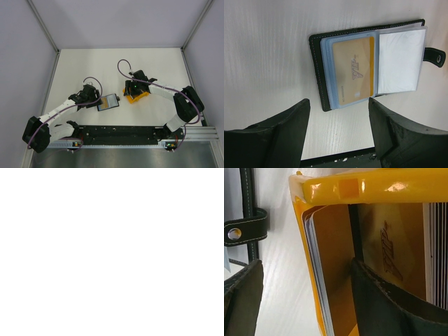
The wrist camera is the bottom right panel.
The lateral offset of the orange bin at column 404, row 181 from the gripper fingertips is 3.2 cm to the right.
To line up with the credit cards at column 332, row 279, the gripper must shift right.
